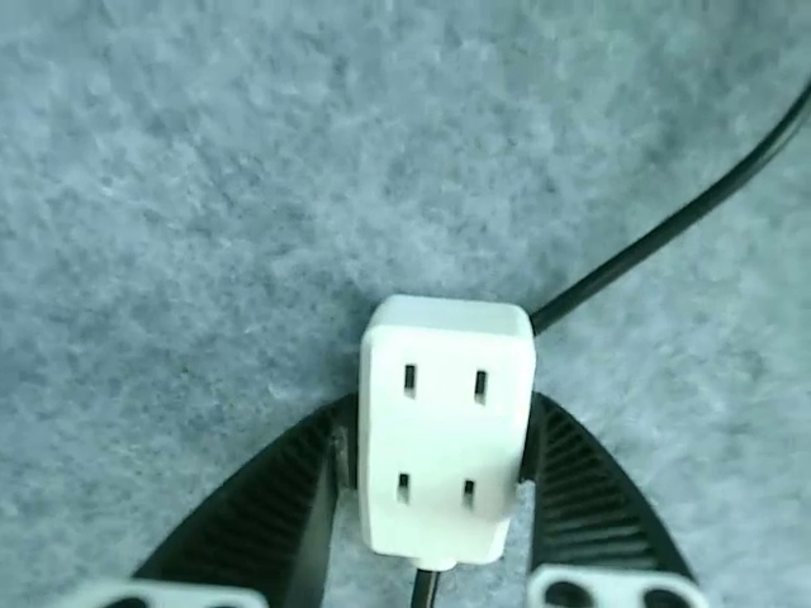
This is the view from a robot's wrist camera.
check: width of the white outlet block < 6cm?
yep
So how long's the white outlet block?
5.5cm
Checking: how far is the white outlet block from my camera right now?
10.2cm
